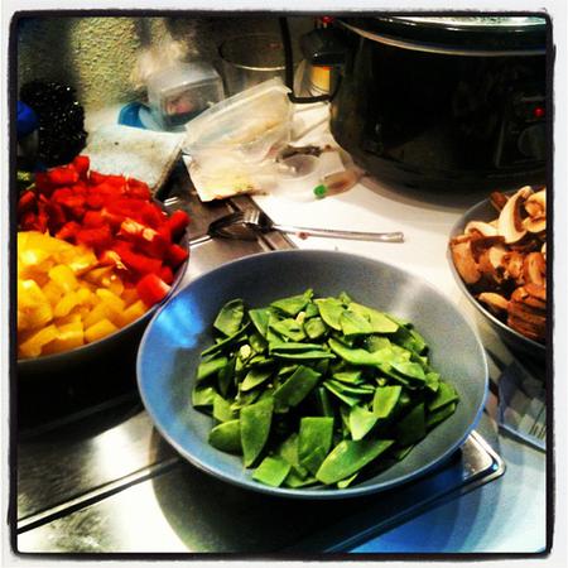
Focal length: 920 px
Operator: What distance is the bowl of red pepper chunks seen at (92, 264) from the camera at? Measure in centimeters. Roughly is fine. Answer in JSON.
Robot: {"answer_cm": 75}
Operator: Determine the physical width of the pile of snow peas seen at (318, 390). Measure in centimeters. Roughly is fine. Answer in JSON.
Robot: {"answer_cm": 19}
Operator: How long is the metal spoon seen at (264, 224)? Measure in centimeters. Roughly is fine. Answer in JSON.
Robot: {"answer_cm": 19}
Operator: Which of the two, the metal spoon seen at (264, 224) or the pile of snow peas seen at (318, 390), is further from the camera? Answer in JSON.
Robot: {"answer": "metal spoon"}
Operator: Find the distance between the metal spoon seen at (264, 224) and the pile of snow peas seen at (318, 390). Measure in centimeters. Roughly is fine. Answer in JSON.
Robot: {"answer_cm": 28}
